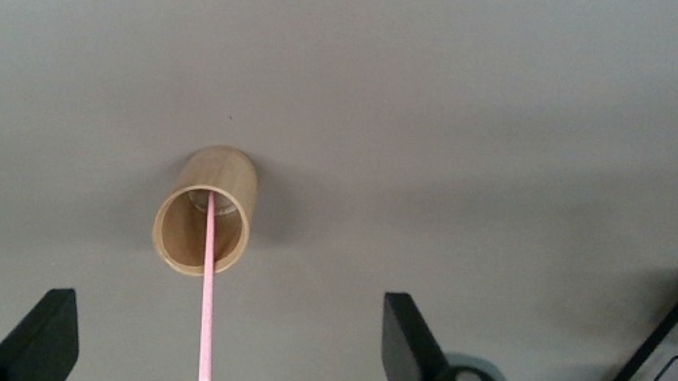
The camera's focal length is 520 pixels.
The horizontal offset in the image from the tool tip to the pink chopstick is 3.4 centimetres left.
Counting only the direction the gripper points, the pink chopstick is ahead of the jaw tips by 19.4 centimetres.
